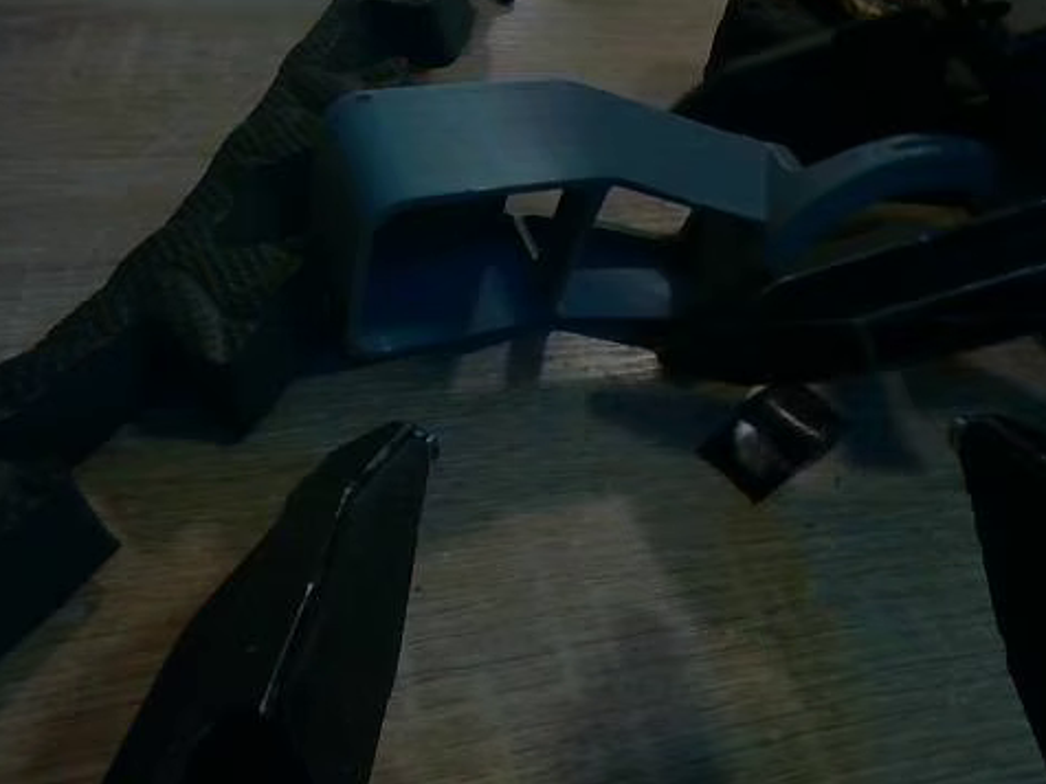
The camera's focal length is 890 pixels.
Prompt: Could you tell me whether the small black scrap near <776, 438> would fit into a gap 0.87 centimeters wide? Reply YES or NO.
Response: NO

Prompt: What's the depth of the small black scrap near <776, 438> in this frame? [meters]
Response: 0.181 meters

